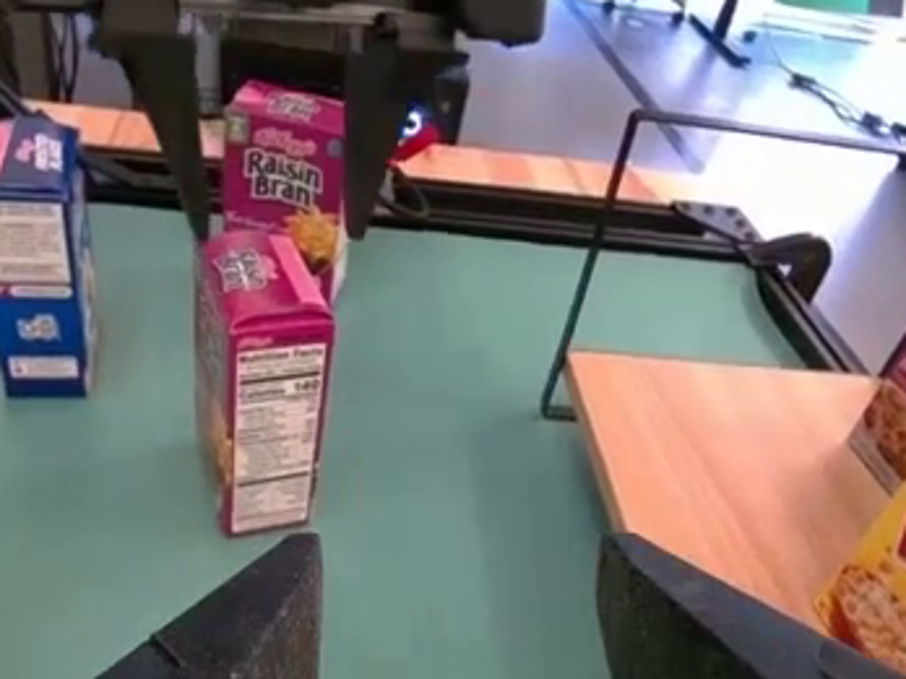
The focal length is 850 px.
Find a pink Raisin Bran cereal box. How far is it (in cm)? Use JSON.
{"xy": [264, 339], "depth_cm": 32.6}
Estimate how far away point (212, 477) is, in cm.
40.6
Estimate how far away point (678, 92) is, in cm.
353.2
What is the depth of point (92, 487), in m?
0.41
